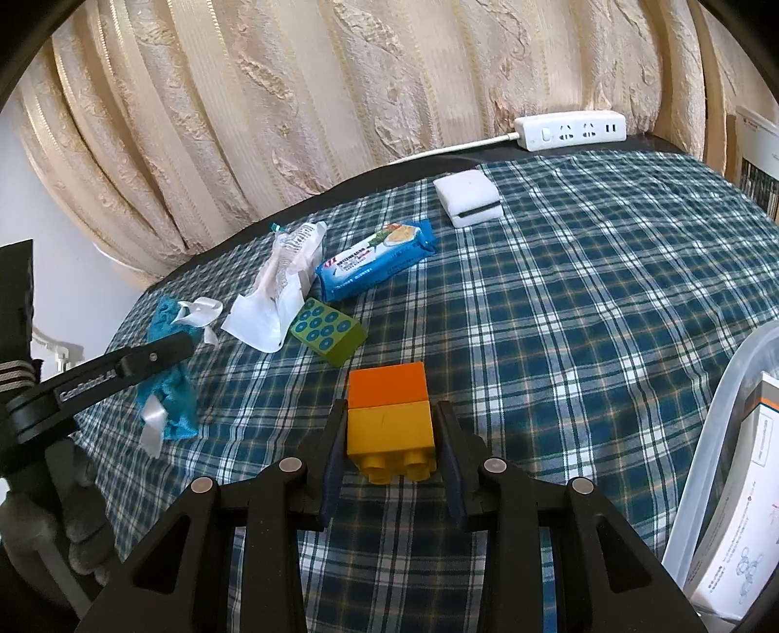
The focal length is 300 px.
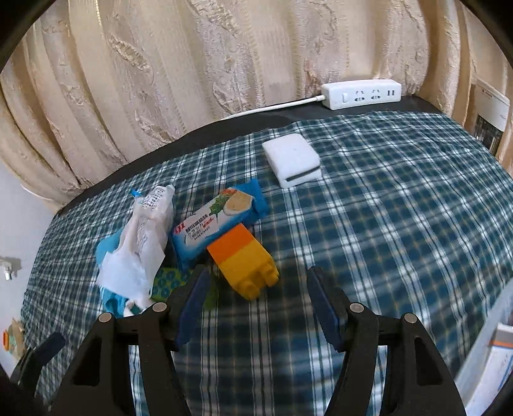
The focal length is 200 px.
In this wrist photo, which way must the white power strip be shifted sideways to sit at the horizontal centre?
left
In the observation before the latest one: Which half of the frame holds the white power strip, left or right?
right
